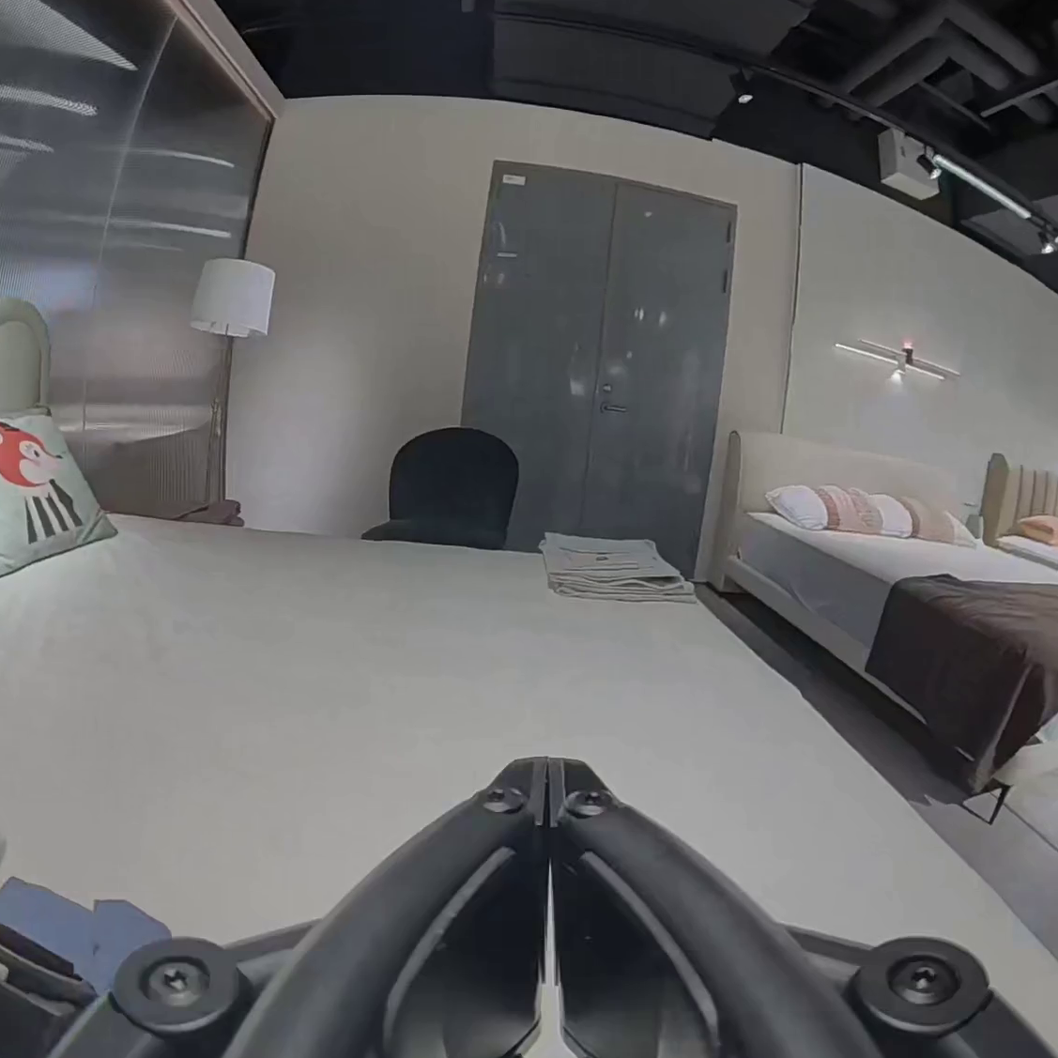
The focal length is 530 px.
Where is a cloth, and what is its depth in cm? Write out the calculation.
Position in the image: (590, 568)
Endpoints: (544, 563), (679, 574)
Size in pixels = sqrt((679 - 544)^2 + (574 - 563)^2) = 135 px
True size: about 29.5 cm
Distance = focal length * true size / size in pixels = 530 * 29.5 / 135 = 115.8 cm
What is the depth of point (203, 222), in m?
1.932
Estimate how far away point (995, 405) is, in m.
3.159
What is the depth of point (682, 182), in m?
2.628
